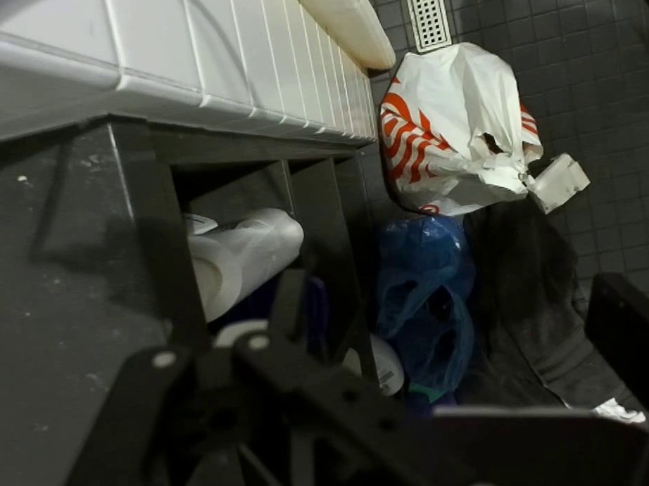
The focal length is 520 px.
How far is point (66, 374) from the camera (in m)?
0.279
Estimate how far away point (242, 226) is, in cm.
43.5
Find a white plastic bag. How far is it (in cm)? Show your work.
Position in the image: (452, 108)
Edge pixels: (442, 48), (473, 209)
Size in the image = √((473 − 442)² + (209 − 48)²) = 164 px
Actual size ≈ 33.0 cm
Distance = focal length × actual size / size in the image = 520 × 33.0 / 164 = 104.6 cm
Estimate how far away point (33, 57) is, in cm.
17.9
